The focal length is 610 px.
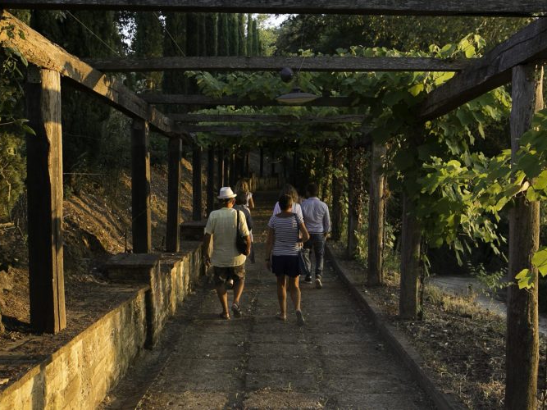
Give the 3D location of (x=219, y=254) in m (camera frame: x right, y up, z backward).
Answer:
(-0.67, -0.62, -7.52)

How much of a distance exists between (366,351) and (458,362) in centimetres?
118

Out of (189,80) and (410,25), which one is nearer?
(410,25)

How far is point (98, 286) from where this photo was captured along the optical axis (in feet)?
21.1

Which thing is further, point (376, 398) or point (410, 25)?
point (410, 25)

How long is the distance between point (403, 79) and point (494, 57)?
212cm

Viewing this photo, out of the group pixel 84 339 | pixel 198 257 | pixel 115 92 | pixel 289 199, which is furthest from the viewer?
pixel 198 257

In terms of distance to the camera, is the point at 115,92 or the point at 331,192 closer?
the point at 115,92

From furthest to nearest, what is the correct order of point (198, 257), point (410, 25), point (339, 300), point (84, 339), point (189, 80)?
1. point (189, 80)
2. point (410, 25)
3. point (198, 257)
4. point (339, 300)
5. point (84, 339)

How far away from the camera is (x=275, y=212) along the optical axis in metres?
8.76

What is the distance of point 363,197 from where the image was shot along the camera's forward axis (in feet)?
43.7

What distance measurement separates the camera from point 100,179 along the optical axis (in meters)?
12.2

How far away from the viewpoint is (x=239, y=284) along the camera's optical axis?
7767 mm

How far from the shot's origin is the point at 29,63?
4.10 meters

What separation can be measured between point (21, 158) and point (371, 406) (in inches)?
137

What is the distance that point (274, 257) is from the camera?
24.4ft

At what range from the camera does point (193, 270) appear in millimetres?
10821

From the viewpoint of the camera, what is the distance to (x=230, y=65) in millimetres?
5163

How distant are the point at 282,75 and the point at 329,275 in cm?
712

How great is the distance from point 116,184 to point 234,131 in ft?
9.14

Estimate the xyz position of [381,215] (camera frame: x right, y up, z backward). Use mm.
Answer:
(1819, -173, -10295)

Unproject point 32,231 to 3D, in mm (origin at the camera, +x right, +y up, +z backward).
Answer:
(-1712, -189, -4266)

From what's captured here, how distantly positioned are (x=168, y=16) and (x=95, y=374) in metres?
18.6
